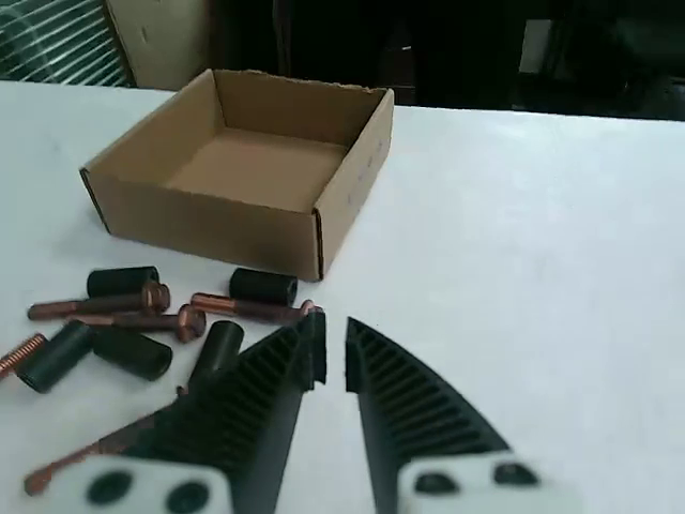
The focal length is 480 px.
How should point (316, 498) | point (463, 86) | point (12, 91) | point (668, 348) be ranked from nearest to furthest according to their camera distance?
point (316, 498)
point (668, 348)
point (12, 91)
point (463, 86)

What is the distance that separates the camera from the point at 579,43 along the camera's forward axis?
62.61 inches

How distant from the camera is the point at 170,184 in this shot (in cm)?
35.2

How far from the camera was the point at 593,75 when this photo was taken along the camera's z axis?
1.662 meters

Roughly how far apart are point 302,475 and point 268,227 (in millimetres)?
126

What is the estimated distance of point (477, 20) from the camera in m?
0.662

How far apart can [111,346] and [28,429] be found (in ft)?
0.161

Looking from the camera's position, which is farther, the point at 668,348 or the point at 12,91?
the point at 12,91

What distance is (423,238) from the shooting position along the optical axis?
0.306 metres

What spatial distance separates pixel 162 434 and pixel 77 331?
18.2cm

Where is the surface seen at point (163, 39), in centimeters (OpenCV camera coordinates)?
(-42.4, -49.0, 108.8)

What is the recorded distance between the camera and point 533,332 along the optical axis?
0.827 ft

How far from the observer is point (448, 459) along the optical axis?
0.270ft

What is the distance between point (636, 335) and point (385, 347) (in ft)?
0.618

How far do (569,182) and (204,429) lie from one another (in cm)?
32.4

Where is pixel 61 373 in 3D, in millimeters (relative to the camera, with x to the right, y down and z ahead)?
(-138, 55, 231)

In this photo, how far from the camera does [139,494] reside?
0.073 m

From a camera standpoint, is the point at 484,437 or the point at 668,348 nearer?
the point at 484,437

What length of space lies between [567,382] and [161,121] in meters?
0.308

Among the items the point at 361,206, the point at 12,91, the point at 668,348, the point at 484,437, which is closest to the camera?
the point at 484,437

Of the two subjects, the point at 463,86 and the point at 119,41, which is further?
the point at 119,41

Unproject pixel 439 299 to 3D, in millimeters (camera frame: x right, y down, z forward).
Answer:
(49, 23, 269)

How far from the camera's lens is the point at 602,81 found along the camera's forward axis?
1.668m
